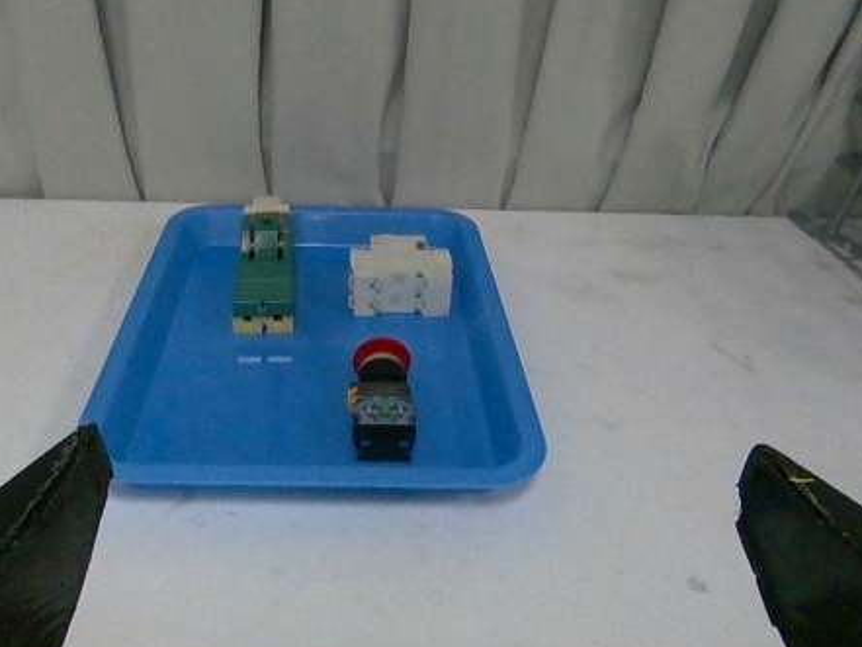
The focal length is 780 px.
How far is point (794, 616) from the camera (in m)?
0.09
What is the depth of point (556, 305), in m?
0.62
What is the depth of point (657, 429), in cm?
49.6
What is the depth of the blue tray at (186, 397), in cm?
50.6
